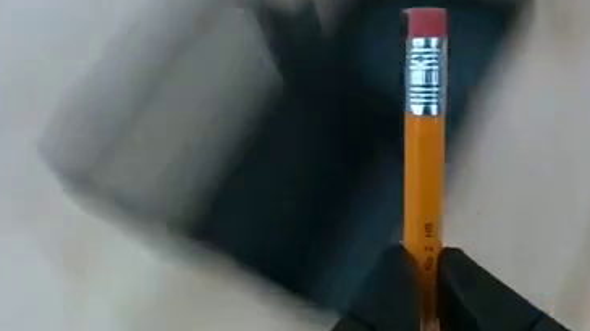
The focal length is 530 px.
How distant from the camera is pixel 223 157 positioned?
0.305 m

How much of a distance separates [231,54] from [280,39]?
3.2 cm

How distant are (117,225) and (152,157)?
1.69 inches

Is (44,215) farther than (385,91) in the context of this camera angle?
Yes

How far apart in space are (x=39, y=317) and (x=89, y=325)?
0.032m

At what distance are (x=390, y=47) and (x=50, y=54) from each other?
234 mm

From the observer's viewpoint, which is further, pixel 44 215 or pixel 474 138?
pixel 44 215

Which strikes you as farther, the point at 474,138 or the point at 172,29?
the point at 172,29

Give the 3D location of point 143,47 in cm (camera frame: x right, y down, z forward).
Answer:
(-9.6, -7.6, 35.8)

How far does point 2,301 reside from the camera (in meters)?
0.314

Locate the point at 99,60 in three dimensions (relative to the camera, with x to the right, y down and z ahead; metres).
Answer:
(-0.125, -0.068, 0.366)

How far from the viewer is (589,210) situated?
0.227 meters

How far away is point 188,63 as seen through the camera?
1.118ft

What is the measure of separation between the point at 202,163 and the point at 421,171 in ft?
0.734

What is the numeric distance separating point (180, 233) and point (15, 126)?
149 millimetres

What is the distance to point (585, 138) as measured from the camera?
24.0 centimetres

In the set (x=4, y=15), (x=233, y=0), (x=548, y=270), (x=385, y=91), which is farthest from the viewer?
(x=4, y=15)

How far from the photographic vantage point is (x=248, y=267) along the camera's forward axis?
27.3 cm

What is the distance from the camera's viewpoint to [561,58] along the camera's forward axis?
26.1 centimetres

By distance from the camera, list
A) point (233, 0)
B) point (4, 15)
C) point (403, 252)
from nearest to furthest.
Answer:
point (403, 252), point (233, 0), point (4, 15)

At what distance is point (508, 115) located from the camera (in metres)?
0.258

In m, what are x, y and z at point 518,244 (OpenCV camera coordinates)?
(0.104, 0.037, 0.232)

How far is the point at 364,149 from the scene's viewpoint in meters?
0.277
